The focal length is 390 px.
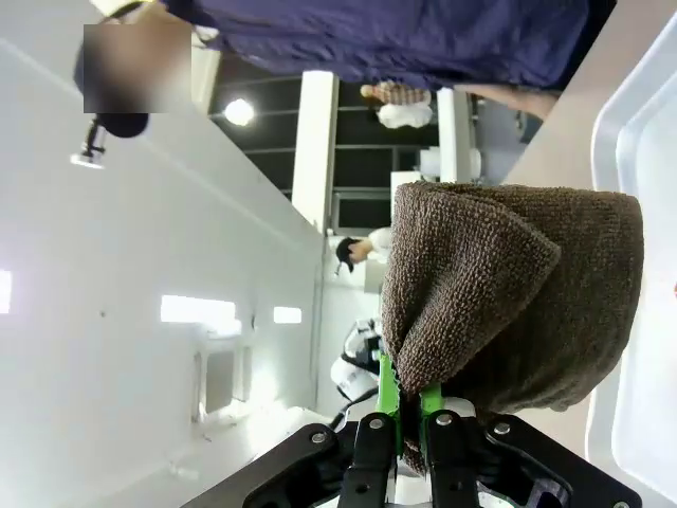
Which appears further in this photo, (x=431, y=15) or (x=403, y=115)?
(x=403, y=115)

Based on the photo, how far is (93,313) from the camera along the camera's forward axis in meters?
1.766

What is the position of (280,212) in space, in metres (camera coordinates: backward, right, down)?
(-4.423, -0.605, -0.619)

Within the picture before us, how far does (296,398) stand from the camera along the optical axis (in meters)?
4.650

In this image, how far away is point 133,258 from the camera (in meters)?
2.108

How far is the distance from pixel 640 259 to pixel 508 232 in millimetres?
60

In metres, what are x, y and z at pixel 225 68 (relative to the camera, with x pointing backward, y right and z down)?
(-5.554, -1.738, -3.198)

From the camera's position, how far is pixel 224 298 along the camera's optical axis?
316.6 cm

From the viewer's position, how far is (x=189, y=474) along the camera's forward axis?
242.1 cm

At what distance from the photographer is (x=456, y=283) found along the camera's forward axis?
0.342 ft

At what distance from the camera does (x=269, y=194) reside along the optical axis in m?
4.123

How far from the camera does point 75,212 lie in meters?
1.652

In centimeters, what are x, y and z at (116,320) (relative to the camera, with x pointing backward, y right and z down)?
(-194.3, -122.4, 30.9)

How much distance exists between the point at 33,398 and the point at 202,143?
2.212 meters

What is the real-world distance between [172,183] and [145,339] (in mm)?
1072

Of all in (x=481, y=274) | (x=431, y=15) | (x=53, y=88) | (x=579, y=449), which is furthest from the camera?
(x=53, y=88)

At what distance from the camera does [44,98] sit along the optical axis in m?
1.369

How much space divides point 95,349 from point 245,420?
1.965 metres

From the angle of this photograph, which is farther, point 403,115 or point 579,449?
point 403,115

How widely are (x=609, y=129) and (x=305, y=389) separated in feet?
16.689

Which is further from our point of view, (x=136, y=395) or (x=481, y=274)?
(x=136, y=395)

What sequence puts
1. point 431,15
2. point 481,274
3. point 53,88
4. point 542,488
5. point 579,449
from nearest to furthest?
point 542,488
point 481,274
point 579,449
point 431,15
point 53,88

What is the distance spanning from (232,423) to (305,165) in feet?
12.960
